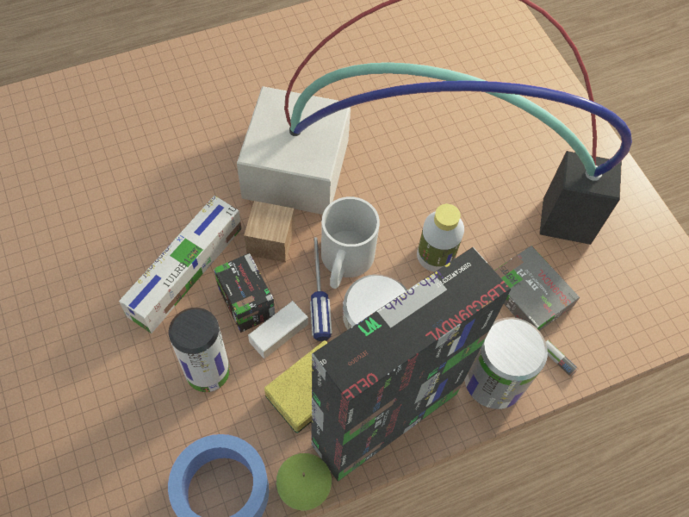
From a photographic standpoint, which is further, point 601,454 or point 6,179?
point 601,454

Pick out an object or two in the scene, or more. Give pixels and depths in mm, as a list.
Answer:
- box (245, 292): 942 mm
- battery (561, 359): 961 mm
- can (506, 364): 853 mm

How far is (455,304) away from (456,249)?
12.44 inches

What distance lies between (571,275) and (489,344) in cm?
22.9

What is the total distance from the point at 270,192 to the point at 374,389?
44.4cm

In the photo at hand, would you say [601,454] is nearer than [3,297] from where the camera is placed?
No

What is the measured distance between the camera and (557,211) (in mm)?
1001

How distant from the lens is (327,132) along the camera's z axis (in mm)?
1018

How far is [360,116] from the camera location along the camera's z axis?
44.85 inches

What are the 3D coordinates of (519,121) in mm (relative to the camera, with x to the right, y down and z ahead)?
(254, -199, 1146)

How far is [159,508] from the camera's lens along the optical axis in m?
0.876

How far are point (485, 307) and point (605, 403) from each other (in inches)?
50.23

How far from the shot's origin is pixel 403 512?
1.697 metres

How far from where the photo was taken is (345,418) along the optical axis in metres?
0.678

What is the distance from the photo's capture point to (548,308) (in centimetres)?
97.8

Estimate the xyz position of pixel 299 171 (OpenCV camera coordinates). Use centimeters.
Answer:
(-5.6, -10.8, 98.7)

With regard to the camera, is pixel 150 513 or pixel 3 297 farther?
pixel 3 297

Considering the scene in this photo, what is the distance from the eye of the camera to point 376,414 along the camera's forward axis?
74.2 cm
